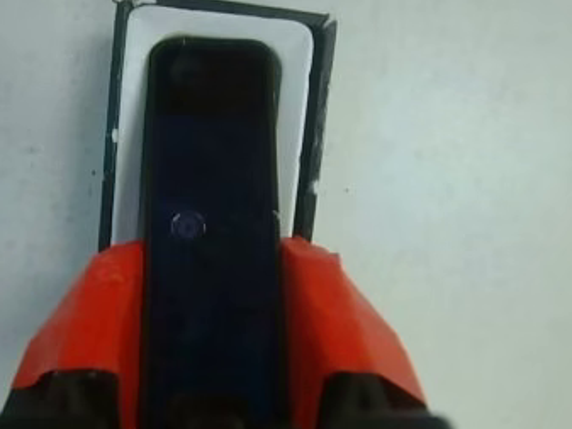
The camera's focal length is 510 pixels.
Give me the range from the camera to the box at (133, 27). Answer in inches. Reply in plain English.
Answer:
Along the camera's viewing axis, the box at (133, 27) is 4.7 in out.
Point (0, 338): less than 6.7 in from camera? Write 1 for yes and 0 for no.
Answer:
1
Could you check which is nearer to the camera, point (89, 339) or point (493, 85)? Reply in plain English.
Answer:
From the camera's viewpoint, the closer of point (89, 339) and point (493, 85) is point (89, 339).
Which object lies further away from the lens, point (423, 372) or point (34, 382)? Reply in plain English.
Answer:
Of point (423, 372) and point (34, 382), the more remote from the camera is point (423, 372).
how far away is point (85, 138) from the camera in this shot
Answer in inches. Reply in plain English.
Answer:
Looking through the camera, point (85, 138) is about 5.3 in away.
